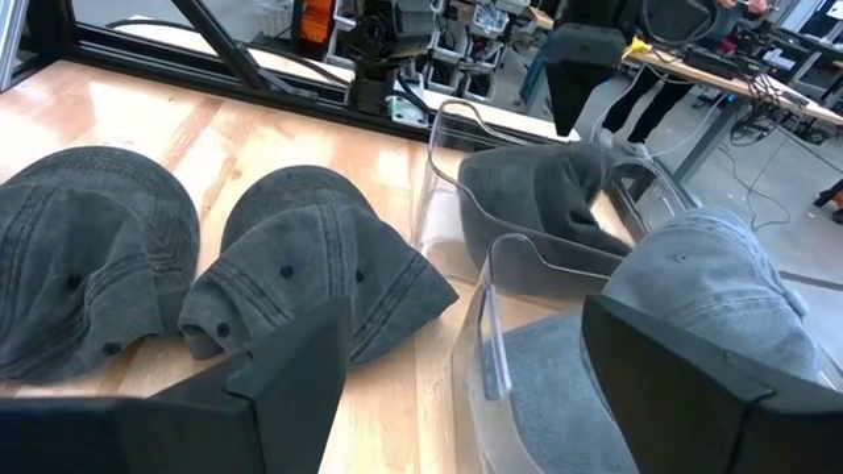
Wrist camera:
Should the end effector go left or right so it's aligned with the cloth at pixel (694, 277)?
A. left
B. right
B. right
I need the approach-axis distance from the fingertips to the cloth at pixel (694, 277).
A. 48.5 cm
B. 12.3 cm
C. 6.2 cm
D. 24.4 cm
B. 12.3 cm
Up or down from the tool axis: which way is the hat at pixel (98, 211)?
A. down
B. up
A. down
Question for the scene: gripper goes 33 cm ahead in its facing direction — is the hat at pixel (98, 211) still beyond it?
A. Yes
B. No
B. No
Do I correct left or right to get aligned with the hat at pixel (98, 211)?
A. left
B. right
A. left
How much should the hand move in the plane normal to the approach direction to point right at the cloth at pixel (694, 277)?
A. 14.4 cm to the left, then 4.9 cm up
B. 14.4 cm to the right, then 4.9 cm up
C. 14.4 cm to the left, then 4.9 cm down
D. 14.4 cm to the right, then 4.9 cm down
D. 14.4 cm to the right, then 4.9 cm down
